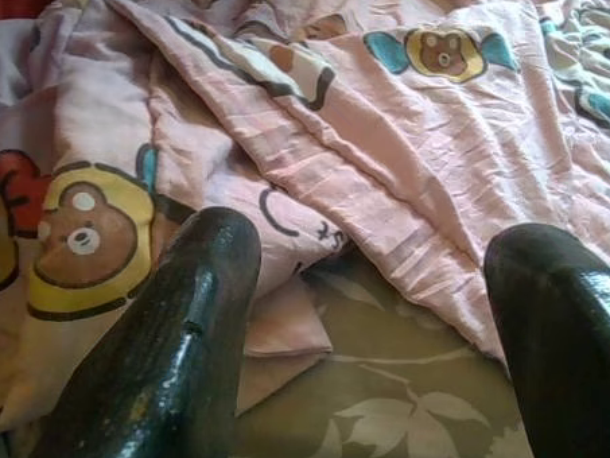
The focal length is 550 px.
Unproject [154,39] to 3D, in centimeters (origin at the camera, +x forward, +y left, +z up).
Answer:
(35.3, 9.8, 12.3)

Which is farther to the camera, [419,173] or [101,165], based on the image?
[419,173]

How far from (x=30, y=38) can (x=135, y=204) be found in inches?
9.15

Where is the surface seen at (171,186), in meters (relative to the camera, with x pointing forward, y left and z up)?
(0.295, 0.072, 0.023)

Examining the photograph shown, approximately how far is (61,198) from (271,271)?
0.115 metres

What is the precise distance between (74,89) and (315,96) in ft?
0.559

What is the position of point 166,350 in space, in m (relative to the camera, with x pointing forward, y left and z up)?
(0.062, 0.015, -0.014)

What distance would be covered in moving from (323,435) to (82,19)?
0.996 feet

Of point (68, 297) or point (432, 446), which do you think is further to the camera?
point (432, 446)

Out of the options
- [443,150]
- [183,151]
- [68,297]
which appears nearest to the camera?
[68,297]

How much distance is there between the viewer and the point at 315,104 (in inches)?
15.89

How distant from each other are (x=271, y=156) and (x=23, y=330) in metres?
0.175

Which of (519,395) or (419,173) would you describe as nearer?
(519,395)

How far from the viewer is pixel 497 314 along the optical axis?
0.099m

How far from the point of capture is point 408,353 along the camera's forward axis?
1.117 feet

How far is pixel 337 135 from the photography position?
1.285 feet

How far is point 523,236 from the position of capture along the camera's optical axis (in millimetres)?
92

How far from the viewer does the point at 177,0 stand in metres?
0.652

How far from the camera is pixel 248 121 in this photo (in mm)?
361

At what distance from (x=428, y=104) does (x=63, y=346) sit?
0.329 m

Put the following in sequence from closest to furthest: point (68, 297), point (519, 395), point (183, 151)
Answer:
point (519, 395), point (68, 297), point (183, 151)

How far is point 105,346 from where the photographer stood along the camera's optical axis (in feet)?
0.212

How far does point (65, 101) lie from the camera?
0.994ft
